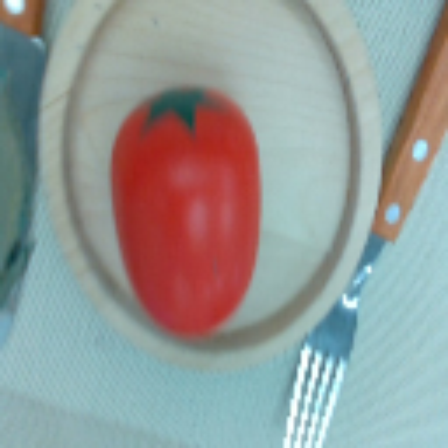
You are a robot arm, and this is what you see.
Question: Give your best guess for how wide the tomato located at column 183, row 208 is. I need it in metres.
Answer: 0.053 metres.

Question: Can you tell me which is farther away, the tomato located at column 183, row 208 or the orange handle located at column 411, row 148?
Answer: The orange handle.

